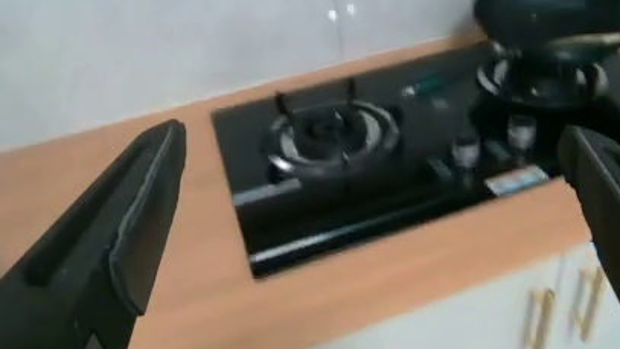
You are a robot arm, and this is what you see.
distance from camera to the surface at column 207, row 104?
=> The camera is 94.9cm from the surface at column 207, row 104.
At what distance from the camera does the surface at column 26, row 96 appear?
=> It's 90.8cm away.
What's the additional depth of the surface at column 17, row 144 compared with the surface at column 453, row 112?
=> 12.8cm, approximately.
